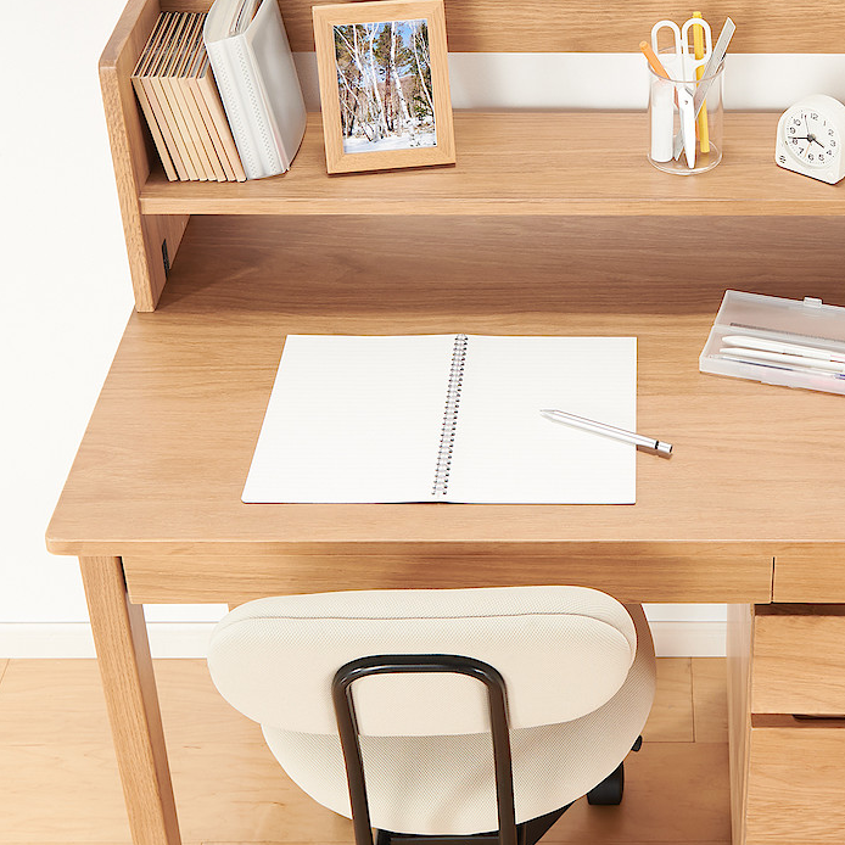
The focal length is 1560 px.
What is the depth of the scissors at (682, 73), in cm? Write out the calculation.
Edge pixels: (680, 25), (680, 172)
Real span across the line of sight ≈ 16.7 cm
Span in the image = 172 − 25 = 147 px
Distance from the camera = focal length × real span ÷ span in the image = 1560 × 16.7 ÷ 147 = 177.2 cm
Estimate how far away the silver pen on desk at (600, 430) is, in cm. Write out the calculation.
Edge pixels: (541, 410), (671, 451)
Real span across the line of sight ≈ 14.6 cm
Span in the image = √((671 − 541)² + (451 − 410)²) = 136 px
Distance from the camera = focal length × real span ÷ span in the image = 1560 × 14.6 ÷ 136 = 167.5 cm
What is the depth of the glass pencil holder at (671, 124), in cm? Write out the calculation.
Edge pixels: (687, 81), (687, 175)
Real span across the line of sight ≈ 10.8 cm
Span in the image = 175 − 81 = 94 px
Distance from the camera = focal length × real span ÷ span in the image = 1560 × 10.8 ÷ 94 = 179.2 cm
